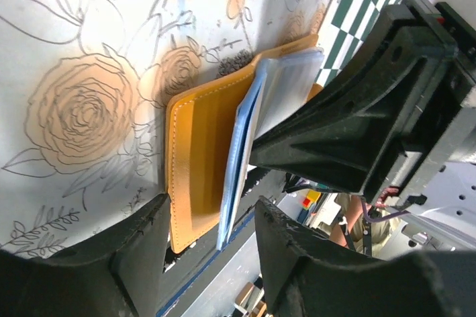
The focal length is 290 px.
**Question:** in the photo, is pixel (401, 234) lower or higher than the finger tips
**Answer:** lower

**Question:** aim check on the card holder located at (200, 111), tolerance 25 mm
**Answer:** no

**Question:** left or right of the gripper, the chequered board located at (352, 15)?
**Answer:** right

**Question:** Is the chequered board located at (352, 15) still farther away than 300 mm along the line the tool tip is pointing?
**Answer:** no

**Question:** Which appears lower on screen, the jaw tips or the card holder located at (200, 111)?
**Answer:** the jaw tips

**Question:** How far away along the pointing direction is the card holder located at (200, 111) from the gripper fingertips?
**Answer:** 22 mm

